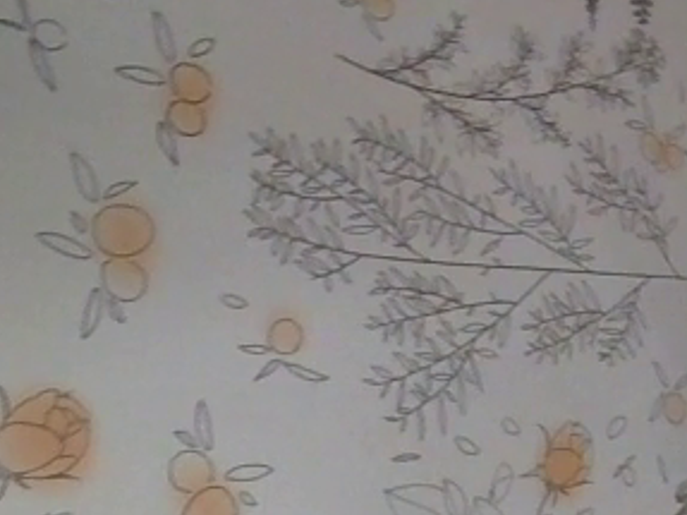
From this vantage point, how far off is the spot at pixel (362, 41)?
23 centimeters

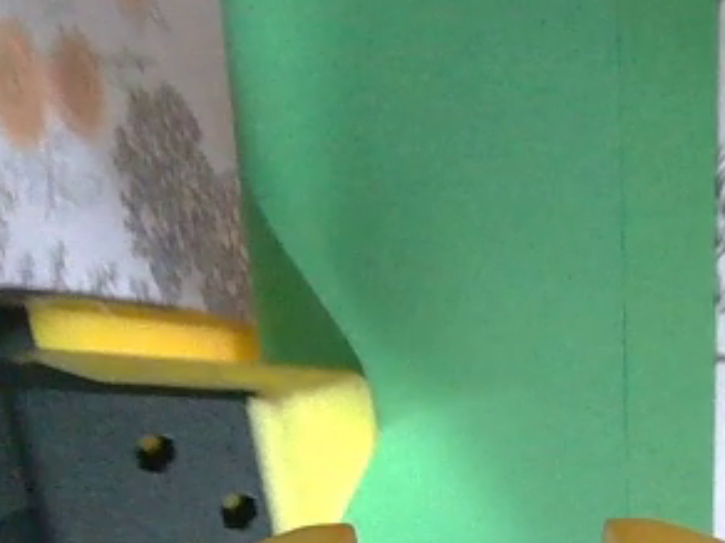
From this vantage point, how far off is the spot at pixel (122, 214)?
27 centimeters

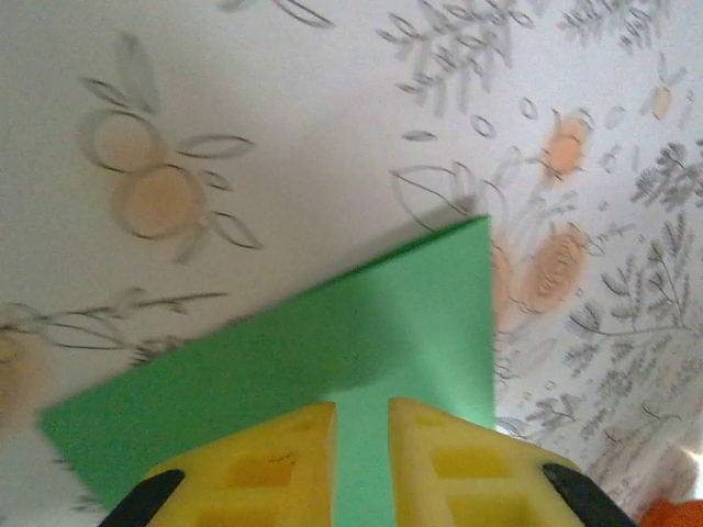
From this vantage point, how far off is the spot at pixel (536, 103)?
11 centimeters

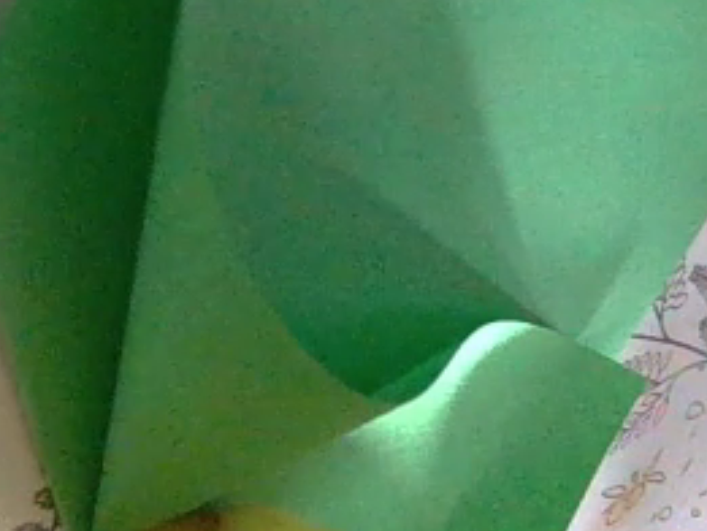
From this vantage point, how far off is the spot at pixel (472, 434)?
12 centimeters

